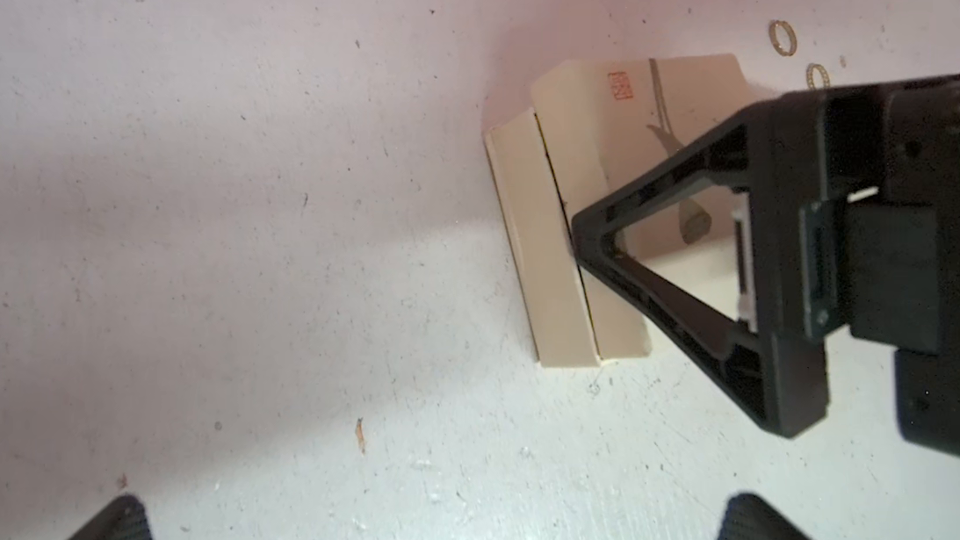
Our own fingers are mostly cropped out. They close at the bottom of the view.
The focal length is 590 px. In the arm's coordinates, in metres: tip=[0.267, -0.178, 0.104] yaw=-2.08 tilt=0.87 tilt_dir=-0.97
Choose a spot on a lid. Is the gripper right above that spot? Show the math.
Lid: at (617, 117)
Where the gripper would land: (287, 466)
Error right in the picture ≈ 0.089 m
Error up in the picture ≈ 0.101 m
Picture right, in the arm's axes = (cos(yaw), sin(yaw)) = (cos(-2.08), sin(-2.08)) = (-0.487, -0.873)
Picture up, in the arm's axes = (-sin(yaw), cos(yaw)) = (0.873, -0.487)
Move = error right * picture right + error up * picture up = 0.089 * (-0.487, -0.873) + 0.101 * (0.873, -0.487) = (0.045, -0.127) m
Target = tip + move = (0.267, -0.178) + (0.045, -0.127) = (0.312, -0.305) m
Length of the move = sqrt(0.045^2 + (-0.127)^2) = 0.135 m
Lined up (within 0.02 m)? 0.135 >= 0.02, so no
